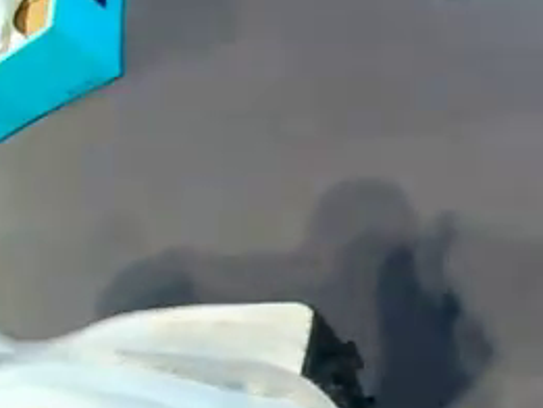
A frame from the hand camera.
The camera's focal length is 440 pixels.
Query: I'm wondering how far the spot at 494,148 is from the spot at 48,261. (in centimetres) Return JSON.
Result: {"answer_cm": 51}
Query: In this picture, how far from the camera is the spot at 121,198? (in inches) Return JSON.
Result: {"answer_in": 19}
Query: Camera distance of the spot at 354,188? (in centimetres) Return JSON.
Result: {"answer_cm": 42}
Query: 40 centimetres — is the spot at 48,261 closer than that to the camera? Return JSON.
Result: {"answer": false}
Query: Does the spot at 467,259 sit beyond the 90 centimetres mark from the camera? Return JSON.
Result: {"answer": false}
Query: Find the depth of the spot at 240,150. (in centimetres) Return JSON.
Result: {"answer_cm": 45}
